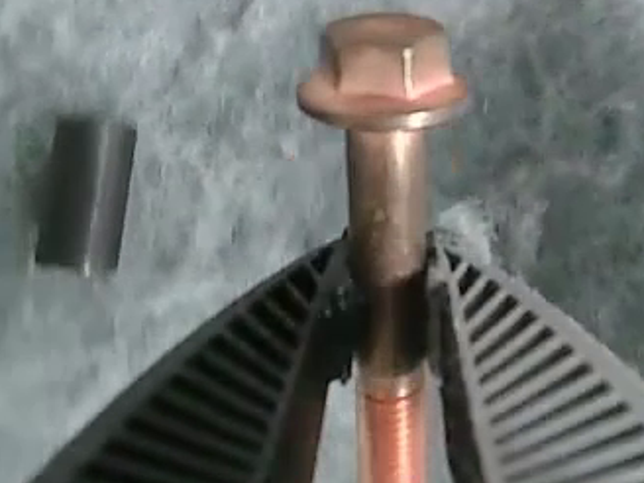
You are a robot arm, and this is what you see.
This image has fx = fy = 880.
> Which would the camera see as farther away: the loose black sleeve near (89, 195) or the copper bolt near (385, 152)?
loose black sleeve
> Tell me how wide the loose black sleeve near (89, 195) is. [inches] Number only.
0.8
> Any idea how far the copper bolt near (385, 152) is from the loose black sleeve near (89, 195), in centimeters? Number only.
13.1
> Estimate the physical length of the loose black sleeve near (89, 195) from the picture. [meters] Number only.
0.039
